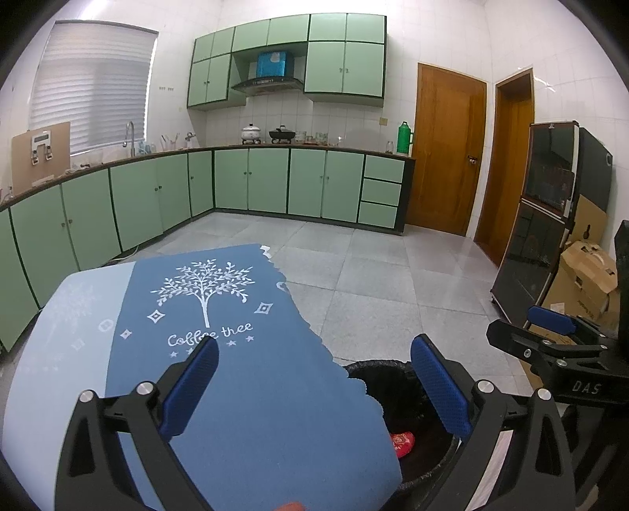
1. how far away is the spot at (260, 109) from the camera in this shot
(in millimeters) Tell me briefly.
The camera is separated from the spot at (260, 109) by 2438 millimeters.
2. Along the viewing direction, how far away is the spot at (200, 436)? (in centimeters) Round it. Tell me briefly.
The spot at (200, 436) sits 18 centimeters from the camera.
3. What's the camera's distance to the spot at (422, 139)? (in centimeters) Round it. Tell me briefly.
Measured from the camera, the spot at (422, 139) is 222 centimeters away.
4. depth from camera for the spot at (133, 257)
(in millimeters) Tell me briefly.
The distance between the lens and the spot at (133, 257) is 1527 millimeters.
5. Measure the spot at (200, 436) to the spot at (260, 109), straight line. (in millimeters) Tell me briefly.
As the crow flies, the spot at (200, 436) to the spot at (260, 109) is 3134 millimeters.
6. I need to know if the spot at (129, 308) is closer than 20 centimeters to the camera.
no
